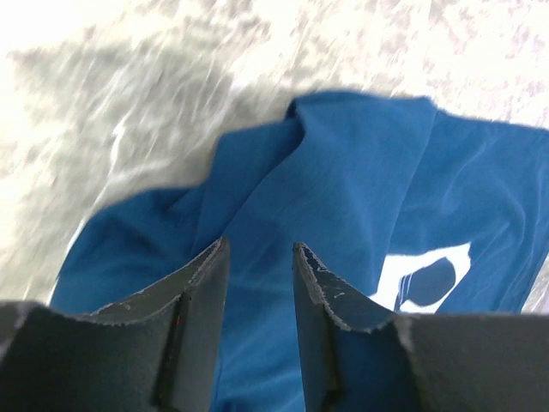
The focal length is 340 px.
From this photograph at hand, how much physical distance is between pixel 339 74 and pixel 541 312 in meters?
0.64

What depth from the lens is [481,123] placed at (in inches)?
11.58

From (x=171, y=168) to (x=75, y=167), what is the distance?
4.2 centimetres

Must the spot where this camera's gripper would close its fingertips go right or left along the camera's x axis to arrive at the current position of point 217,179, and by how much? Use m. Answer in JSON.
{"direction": "left", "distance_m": 0.023}

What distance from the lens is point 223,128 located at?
17.5 centimetres

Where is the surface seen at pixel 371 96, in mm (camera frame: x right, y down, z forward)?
(61, -69, 208)

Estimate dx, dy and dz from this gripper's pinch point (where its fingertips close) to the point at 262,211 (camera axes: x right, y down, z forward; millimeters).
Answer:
(0, -16, 34)

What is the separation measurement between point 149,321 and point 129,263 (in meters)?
0.11

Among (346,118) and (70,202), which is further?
(346,118)

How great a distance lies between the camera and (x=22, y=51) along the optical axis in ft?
0.41

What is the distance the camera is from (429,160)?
26.5 cm

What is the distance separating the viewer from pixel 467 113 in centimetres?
28.3

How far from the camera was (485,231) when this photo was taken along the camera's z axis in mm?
355

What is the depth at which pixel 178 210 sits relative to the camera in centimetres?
17.2

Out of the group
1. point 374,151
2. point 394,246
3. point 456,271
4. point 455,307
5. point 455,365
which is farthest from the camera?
point 455,307

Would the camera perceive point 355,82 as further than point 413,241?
No

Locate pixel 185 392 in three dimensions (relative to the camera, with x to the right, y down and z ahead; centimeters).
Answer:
(-2.2, 4.6, 8.4)

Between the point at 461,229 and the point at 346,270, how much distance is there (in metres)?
0.19

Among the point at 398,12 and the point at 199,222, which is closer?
the point at 199,222

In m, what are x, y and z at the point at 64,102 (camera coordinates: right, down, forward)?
(-0.085, -0.043, 0.136)

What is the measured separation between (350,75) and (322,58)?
24mm

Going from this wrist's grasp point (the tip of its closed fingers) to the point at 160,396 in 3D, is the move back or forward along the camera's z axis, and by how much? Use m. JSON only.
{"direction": "back", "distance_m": 0.078}

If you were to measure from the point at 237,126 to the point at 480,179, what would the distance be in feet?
0.86

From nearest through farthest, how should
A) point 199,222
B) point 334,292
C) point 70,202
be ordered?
1. point 334,292
2. point 70,202
3. point 199,222

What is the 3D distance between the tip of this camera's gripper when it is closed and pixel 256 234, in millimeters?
37

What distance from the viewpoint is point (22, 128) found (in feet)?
0.43

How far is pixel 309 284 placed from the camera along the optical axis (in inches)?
3.71
